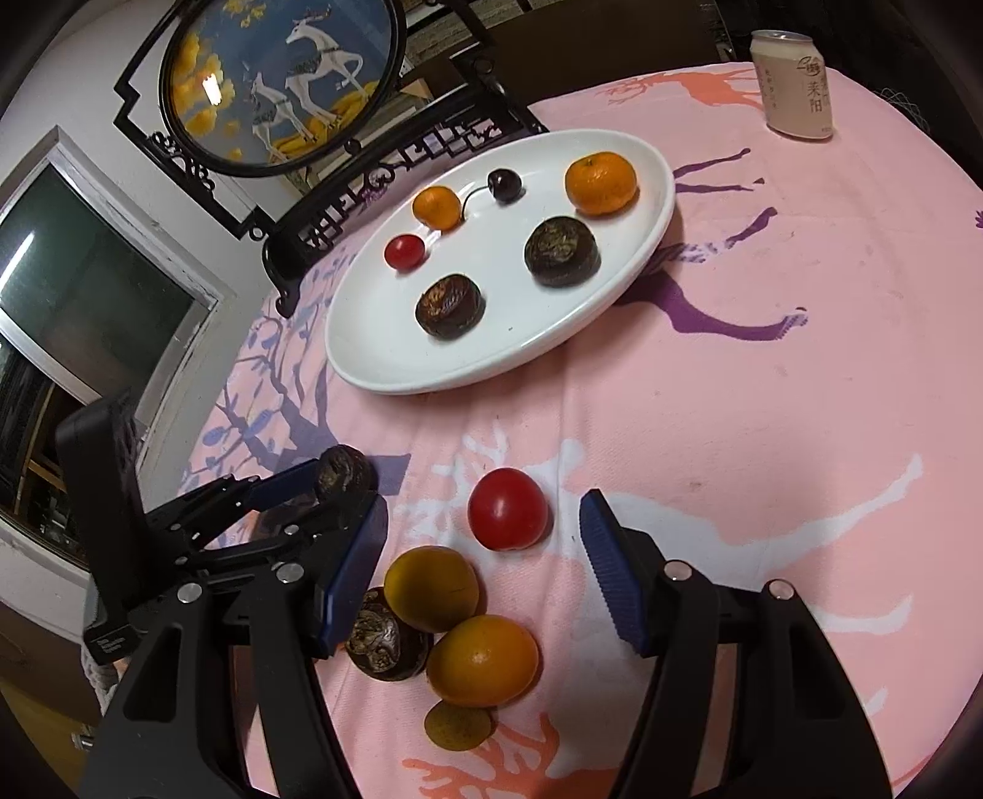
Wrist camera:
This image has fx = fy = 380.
Quick one: the red tomato @ (508,508) narrower than 2 in? Reply YES or NO. -> YES.
What camera-frame translation would place the small olive fruit @ (459,724) exactly where the red tomato @ (508,508) is (left/right, up/down, forward/back)? A rough figure will do. -> 1 in right, then 3 in up, then 1 in forward.
From what you can see on screen, is the red tomato @ (508,508) up or down from the chestnut? -> Up.
